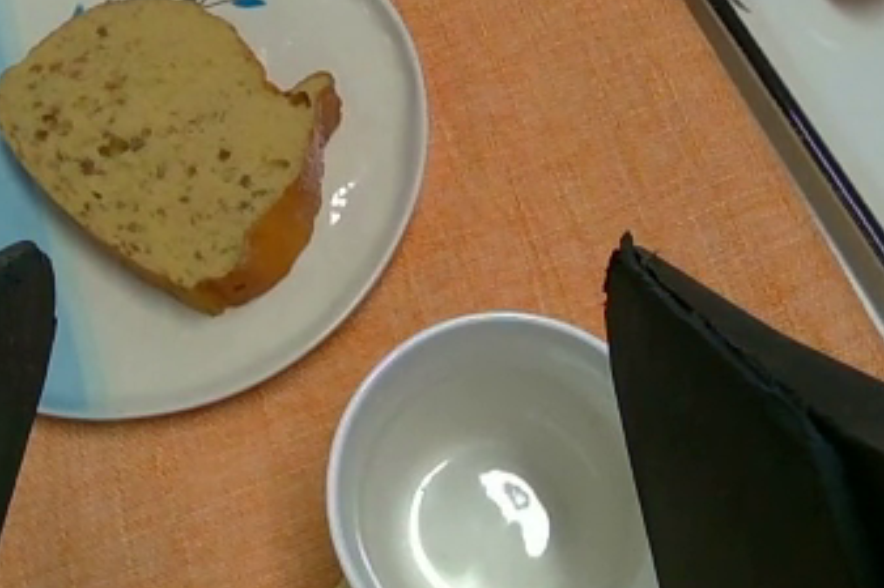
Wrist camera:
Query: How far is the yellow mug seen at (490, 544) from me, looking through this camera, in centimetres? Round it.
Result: The yellow mug seen at (490, 544) is at a depth of 31 centimetres.
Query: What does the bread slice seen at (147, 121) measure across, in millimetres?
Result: From the image, the width of the bread slice seen at (147, 121) is estimated at 118 millimetres.
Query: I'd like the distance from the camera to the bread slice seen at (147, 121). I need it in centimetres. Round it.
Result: The bread slice seen at (147, 121) lies at roughly 35 centimetres from the camera.
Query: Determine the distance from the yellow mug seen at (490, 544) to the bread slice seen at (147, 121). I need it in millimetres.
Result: Taking depth into account, the yellow mug seen at (490, 544) and the bread slice seen at (147, 121) are 177 millimetres apart.
